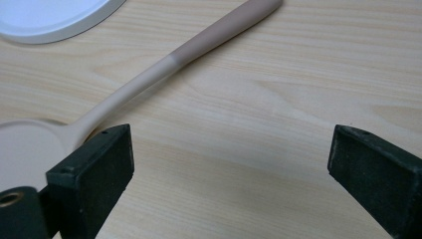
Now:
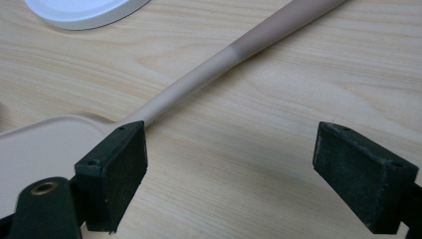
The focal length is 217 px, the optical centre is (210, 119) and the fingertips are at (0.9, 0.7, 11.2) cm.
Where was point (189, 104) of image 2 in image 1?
[137, 105]
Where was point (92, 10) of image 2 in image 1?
[50, 26]
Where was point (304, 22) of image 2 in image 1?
[231, 35]
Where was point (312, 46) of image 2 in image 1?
[238, 54]
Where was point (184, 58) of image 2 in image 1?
[134, 66]
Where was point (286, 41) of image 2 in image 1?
[217, 50]
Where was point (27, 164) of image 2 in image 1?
out of view
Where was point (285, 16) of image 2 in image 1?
[215, 30]
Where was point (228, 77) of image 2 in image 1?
[172, 81]
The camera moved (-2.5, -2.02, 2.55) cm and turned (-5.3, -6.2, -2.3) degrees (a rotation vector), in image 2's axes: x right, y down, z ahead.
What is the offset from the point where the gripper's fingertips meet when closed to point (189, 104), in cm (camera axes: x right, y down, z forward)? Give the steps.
In image 1: (137, 105)
Lens distortion: small
Without the rotation = (137, 105) rotated by (5.3, 6.2, 2.3) degrees = (163, 83)
Parallax in x = 163 - 189 = -26 px
Pixels from centre = 163 - 210 = -47 px
Depth = (focal length * move right - pixels from centre * move ahead) / parallax = (217 * (-2.5) - (-47) * 2.55) / (-26) = (-542.5 - (-119.85)) / (-26) = -422.65 / (-26) = 16.3 cm
Right of the camera = (x - centre x) * depth / focal length = (189 - 210) * 16.3 / 217 = -1.6 cm
Down from the camera = (y - centre y) * depth / focal length = (104 - 119) * 16.3 / 217 = -1.1 cm
From the fingertips = (right, down, depth) - fingertips = (-1.6, -1.1, 16.3) - (0.9, 0.7, 11.2) = (-2.5, -1.8, 5.1) cm
If I closed now, would that point be between the fingertips? no
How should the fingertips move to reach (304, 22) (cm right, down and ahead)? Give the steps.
In image 1: (231, 35)
Lens distortion: small
Without the rotation = (231, 35) rotated by (5.3, 6.2, 2.3) degrees = (260, 11)
Parallax in x = 260 - 304 = -44 px
Pixels from centre = 260 - 210 = 50 px
Depth = (focal length * move right - pixels from centre * move ahead) / parallax = (217 * (-2.5) - 50 * 2.55) / (-44) = (-542.5 - 127.5) / (-44) = -670 / (-44) = 15.2 cm
Right of the camera = (x - centre x) * depth / focal length = (304 - 210) * 15.2 / 217 = 6.6 cm
Down from the camera = (y - centre y) * depth / focal length = (22 - 119) * 15.2 / 217 = -6.8 cm
From the fingertips = (right, down, depth) - fingertips = (6.6, -6.8, 15.2) - (0.9, 0.7, 11.2) = (5.7, -7.5, 4.0) cm
If I closed now, would that point be between the fingertips? no
